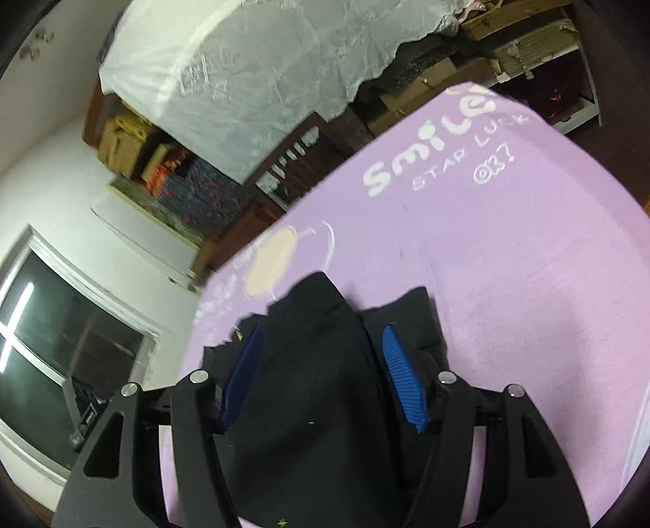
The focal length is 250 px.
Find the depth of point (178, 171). 1252 mm
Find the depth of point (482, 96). 254 mm
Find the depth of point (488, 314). 152 mm
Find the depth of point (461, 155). 251 mm
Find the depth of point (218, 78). 681 mm
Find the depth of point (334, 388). 187 mm
